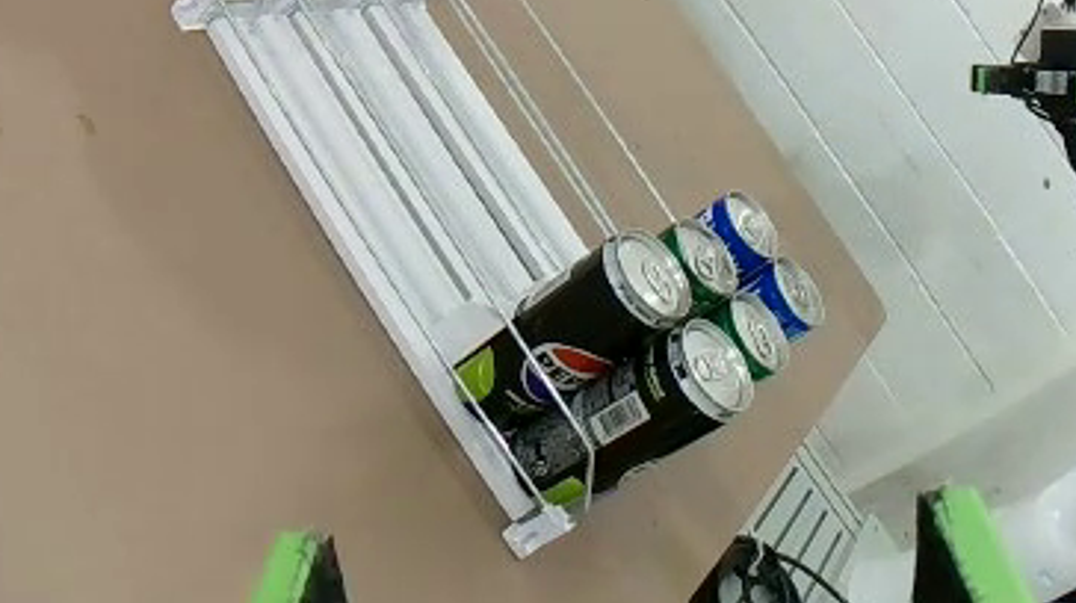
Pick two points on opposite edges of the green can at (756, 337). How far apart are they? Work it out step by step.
Physical size ~ 5.0 cm
Opposite edges: (727, 301), (781, 368)
Size in pixels = sqrt((781 - 727)**2 + (368 - 301)**2) = 86 px
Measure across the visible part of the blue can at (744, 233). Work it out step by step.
Physical size ~ 5.2 cm
Opposite edges: (719, 198), (768, 265)
Size in pixels = sqrt((768 - 719)**2 + (265 - 198)**2) = 83 px
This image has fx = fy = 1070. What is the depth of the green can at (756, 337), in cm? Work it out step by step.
Depth = focal length * physical size / size in pixels = 1070 * 5.0 / 86 = 62.2 cm
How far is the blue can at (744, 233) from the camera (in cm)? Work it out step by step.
Depth = focal length * physical size / size in pixels = 1070 * 5.2 / 83 = 67.0 cm
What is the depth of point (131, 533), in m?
0.398
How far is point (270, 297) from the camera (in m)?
0.533
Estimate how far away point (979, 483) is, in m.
2.157
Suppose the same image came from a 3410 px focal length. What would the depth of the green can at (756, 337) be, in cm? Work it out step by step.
Depth = focal length * physical size / size in pixels = 3410 * 5.0 / 86 = 198.3 cm
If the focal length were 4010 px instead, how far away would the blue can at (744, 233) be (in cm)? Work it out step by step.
Depth = focal length * physical size / size in pixels = 4010 * 5.2 / 83 = 251.2 cm
